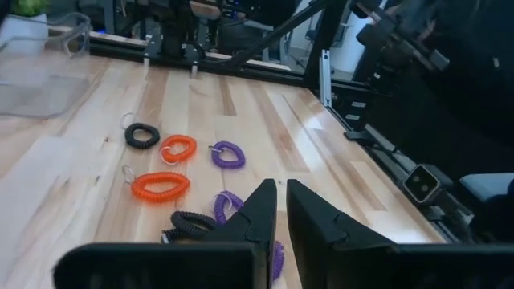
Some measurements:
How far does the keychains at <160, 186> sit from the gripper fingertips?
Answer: Close to 21.9 centimeters.
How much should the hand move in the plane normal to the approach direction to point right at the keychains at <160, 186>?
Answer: Shift 12.1 centimeters left and 8.6 centimeters down.
